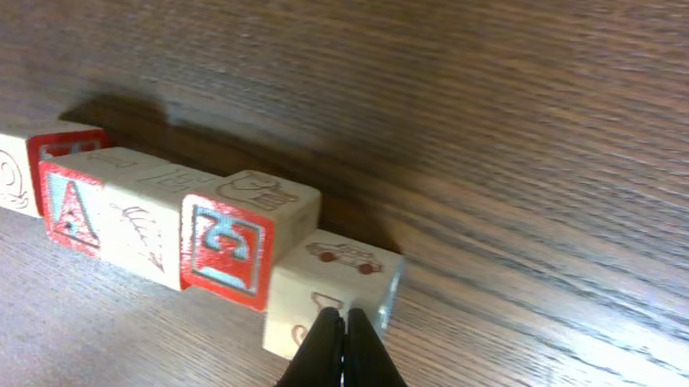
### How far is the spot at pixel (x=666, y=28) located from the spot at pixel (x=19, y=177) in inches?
Estimated: 7.7 inches.

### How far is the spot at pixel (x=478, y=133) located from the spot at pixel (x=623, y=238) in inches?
Estimated: 1.8 inches.

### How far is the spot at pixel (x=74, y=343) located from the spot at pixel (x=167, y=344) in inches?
Estimated: 2.7 inches.

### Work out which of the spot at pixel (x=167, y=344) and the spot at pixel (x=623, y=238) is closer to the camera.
The nearer one is the spot at pixel (x=623, y=238).

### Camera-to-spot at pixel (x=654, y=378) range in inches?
4.1 inches.

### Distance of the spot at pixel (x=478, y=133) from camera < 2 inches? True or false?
false

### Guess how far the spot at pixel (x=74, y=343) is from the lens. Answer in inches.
It's about 7.9 inches away.

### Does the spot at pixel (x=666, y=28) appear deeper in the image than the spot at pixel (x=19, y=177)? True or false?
false

